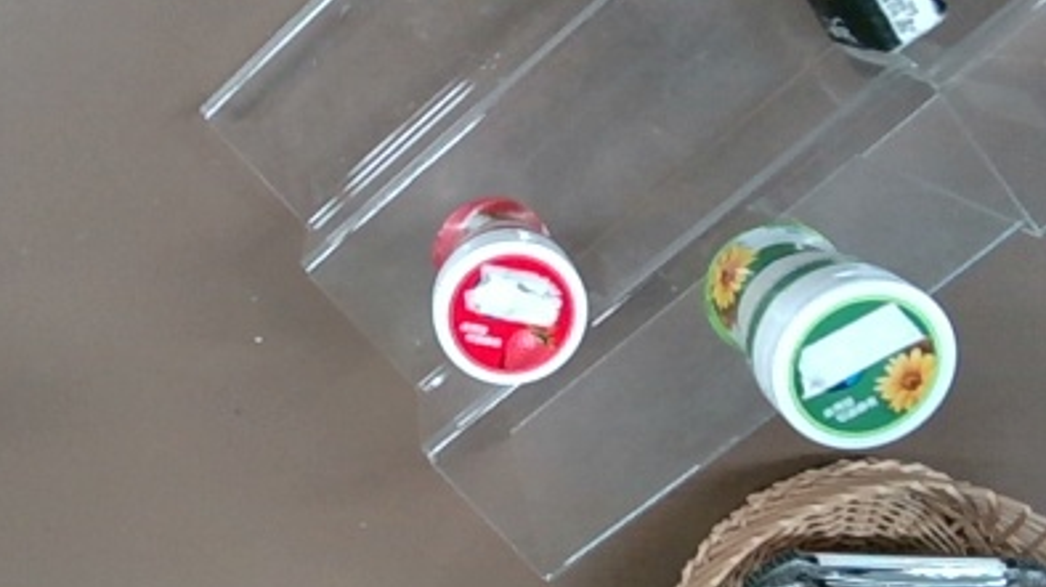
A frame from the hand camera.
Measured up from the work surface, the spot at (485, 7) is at 0 mm.
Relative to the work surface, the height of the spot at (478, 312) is 169 mm.
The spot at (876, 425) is 231 mm above the work surface.
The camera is 517 mm above the work surface.
